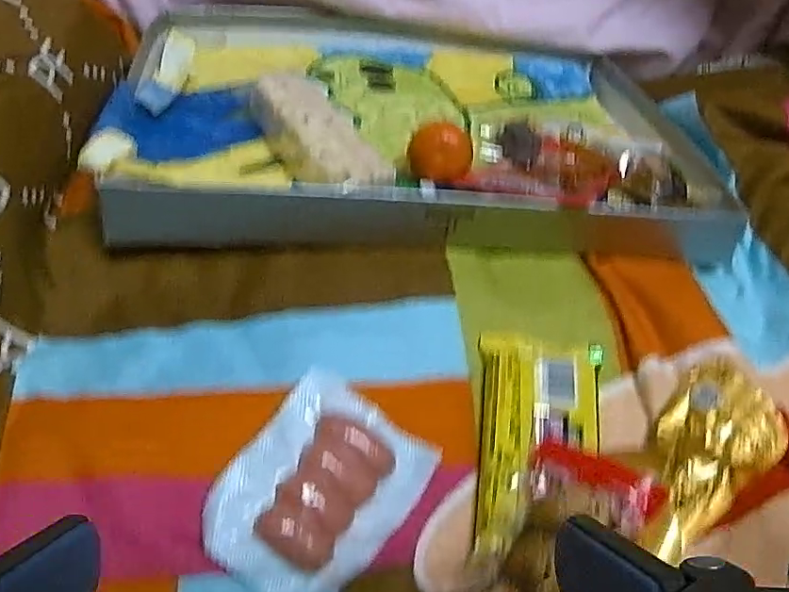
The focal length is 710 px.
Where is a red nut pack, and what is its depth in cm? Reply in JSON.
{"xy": [517, 578], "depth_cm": 23.8}
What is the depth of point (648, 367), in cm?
31.5
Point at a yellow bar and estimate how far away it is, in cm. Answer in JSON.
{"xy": [532, 419], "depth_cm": 29.1}
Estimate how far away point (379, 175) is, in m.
0.339
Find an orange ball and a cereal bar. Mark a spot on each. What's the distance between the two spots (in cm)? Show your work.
Orange ball: pixel (440, 148), depth ≈ 36.5 cm
Cereal bar: pixel (320, 139), depth ≈ 35.9 cm
Gap in the image plane ≈ 6.4 cm
Depth gap = 36.5 - 35.9 = 0.6 cm
Straight-line distance = √(gap in the image plane² + depth gap²) = √(6.4² + 0.6²) = 6.4 cm
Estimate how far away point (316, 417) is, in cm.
28.0
